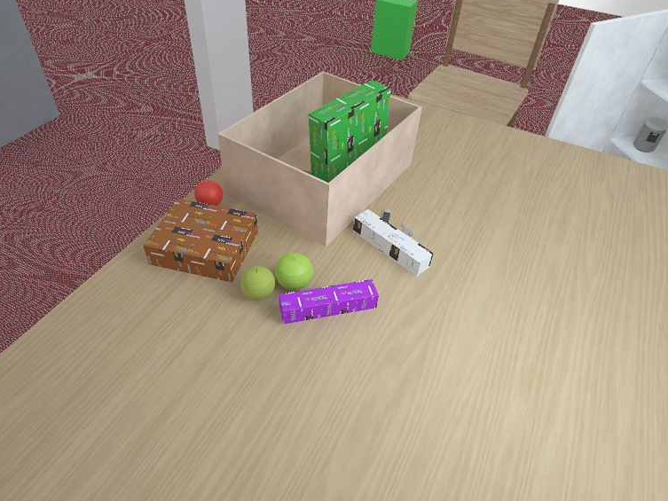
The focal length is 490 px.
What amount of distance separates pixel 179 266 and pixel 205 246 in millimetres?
71

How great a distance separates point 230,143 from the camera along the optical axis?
1.068 metres

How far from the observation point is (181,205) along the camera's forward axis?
42.09 inches

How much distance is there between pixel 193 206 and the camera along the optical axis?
1069 millimetres

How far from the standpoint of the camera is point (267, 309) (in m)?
0.951

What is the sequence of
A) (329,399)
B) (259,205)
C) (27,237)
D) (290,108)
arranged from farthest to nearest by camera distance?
(27,237) → (290,108) → (259,205) → (329,399)

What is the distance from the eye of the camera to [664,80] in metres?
1.521

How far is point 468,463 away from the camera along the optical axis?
758 millimetres

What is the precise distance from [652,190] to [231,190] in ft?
3.595

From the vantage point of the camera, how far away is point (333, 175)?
1.118 metres

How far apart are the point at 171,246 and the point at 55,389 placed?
1.066 feet

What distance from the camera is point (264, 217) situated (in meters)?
1.141

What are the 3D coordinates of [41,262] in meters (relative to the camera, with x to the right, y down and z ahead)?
(-1.180, 0.050, 1.952)

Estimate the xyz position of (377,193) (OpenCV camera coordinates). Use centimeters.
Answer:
(10.7, -14.1, 120.7)

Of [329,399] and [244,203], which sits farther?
[244,203]

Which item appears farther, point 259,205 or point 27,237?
point 27,237

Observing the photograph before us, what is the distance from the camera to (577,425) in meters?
0.813

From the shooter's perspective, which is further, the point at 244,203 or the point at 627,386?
the point at 244,203

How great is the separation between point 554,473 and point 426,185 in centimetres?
72.7

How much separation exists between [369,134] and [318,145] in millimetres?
141

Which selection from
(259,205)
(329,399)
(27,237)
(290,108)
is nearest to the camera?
(329,399)

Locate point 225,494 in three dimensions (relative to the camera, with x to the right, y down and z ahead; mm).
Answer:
(-158, 356, 707)

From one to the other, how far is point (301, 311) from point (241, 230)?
0.766ft
